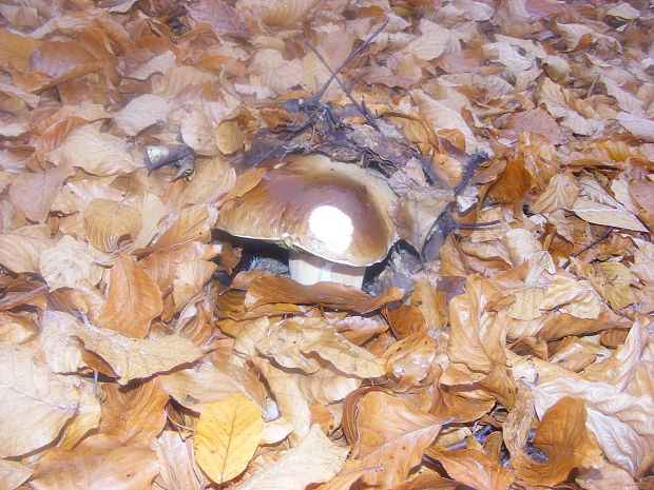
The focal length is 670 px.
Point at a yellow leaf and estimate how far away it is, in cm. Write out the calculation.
Location: (228, 436)
Endpoints: (212, 478), (243, 394)
Apparent size = sqrt((243 - 212)**2 + (478 - 394)**2) = 90 px
Physical size ~ 4.7 cm
Distance = focal length * physical size / apparent size = 670 * 4.7 / 90 = 35.0 cm
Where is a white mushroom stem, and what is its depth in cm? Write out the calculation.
Location: (323, 270)
Endpoints: (288, 263), (362, 277)
Apparent size = sqrt((362 - 288)**2 + (277 - 263)**2) = 75 px
Physical size ~ 5.3 cm
Distance = focal length * physical size / apparent size = 670 * 5.3 / 75 = 47.3 cm
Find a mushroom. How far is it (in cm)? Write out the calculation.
Location: (316, 217)
Endpoints: (230, 202), (395, 234)
Apparent size = sqrt((395 - 230)**2 + (234 - 202)**2) = 168 px
Physical size ~ 10.8 cm
Distance = focal length * physical size / apparent size = 670 * 10.8 / 168 = 43.1 cm
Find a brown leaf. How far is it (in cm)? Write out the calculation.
Location: (316, 295)
Endpoints: (249, 291), (401, 297)
Apparent size = sqrt((401 - 249)**2 + (297 - 291)**2) = 152 px
Physical size ~ 9.8 cm
Distance = focal length * physical size / apparent size = 670 * 9.8 / 152 = 43.2 cm
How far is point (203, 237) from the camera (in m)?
0.439
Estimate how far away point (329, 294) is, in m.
0.431
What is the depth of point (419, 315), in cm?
43.6
